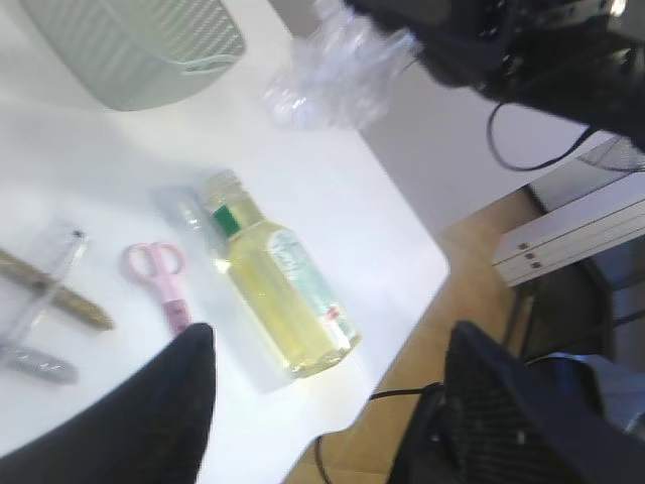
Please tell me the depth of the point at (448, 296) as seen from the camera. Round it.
217cm
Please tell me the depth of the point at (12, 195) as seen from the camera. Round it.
35cm
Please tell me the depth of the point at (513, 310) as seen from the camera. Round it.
260cm
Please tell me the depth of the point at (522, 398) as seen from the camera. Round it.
8cm
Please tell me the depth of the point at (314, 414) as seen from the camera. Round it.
46cm
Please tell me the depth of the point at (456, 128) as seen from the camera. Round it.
114cm
